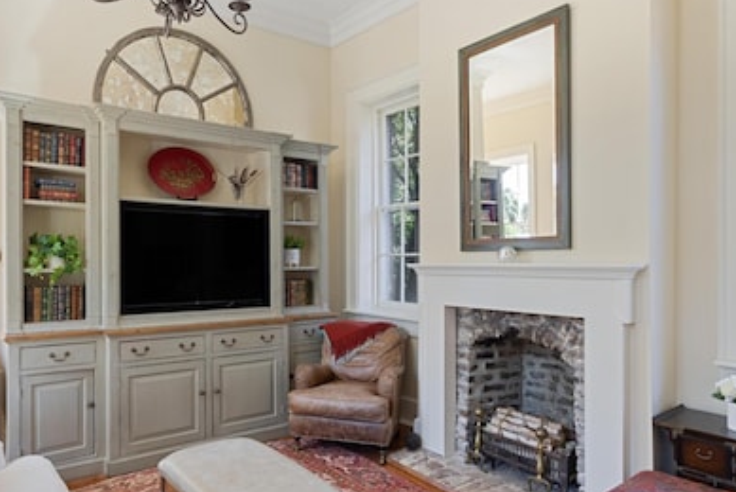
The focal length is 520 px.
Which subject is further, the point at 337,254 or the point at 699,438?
the point at 337,254

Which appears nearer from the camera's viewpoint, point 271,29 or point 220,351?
point 220,351

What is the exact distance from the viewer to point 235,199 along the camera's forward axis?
417 centimetres

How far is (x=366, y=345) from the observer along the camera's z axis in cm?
386

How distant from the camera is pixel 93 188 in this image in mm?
3255

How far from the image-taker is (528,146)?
308cm

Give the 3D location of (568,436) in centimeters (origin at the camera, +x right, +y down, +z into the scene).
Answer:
(112, 108, 298)

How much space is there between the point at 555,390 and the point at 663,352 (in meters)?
0.90

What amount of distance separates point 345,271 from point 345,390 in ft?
4.52

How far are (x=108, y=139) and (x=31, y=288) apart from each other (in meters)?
1.06

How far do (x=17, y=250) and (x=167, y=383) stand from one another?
1.23 m

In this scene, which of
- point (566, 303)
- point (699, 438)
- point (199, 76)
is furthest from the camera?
point (199, 76)

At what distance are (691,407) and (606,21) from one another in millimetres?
1936

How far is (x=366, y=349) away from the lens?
12.6 feet

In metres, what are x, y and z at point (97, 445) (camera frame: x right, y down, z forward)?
(-1.72, 1.27, 3.18)

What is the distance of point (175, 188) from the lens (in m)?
3.87

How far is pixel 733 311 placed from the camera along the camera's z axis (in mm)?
2501

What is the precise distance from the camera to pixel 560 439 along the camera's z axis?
294 cm

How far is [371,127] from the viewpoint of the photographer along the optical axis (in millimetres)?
4648

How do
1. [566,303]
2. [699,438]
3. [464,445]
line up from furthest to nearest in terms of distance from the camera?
[464,445] > [566,303] > [699,438]

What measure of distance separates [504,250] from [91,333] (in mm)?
2581

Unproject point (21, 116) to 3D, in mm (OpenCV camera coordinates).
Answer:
(-2068, -768, 3042)
